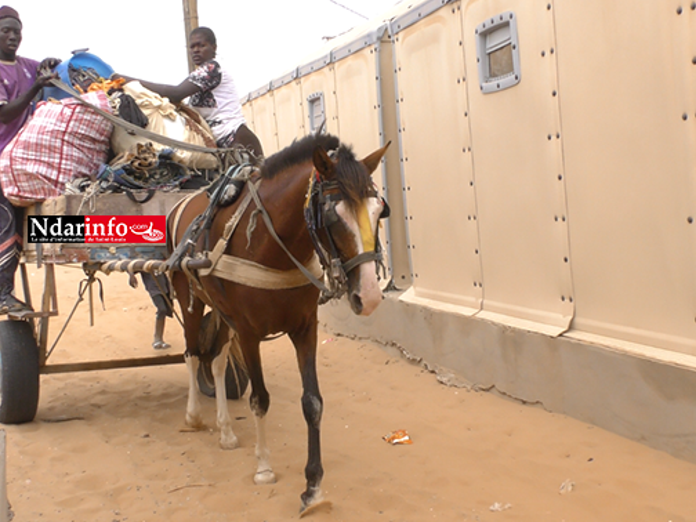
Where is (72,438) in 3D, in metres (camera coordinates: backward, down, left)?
(-4.49, 1.22, 1.90)

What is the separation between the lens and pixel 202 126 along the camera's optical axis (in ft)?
16.5

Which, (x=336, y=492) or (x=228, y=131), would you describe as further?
(x=228, y=131)

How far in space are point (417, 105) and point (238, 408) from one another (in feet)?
10.0

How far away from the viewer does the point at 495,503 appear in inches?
127

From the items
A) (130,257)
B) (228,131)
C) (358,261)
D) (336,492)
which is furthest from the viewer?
(228,131)

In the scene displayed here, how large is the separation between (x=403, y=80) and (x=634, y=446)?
3.74m

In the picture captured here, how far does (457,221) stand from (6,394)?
3706 mm

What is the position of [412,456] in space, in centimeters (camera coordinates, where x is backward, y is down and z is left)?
(-401, 116, -38)

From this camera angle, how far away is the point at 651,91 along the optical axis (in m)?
3.74

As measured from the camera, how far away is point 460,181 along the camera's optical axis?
18.2 ft

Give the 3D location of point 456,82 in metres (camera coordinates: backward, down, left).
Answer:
(-5.43, -1.43, -0.86)

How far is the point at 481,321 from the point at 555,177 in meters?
1.30

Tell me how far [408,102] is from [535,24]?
1.79 meters

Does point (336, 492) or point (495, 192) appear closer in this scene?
point (336, 492)

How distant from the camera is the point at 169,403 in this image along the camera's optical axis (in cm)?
538

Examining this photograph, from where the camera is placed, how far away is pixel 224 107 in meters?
5.26

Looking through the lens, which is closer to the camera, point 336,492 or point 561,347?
point 336,492

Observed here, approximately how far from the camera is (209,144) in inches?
195

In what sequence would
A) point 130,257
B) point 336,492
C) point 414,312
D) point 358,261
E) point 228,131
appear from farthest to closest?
point 414,312 > point 228,131 > point 130,257 > point 336,492 > point 358,261

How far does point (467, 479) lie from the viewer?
11.7ft

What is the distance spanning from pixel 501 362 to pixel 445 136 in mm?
1930

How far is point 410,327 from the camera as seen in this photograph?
6288 mm
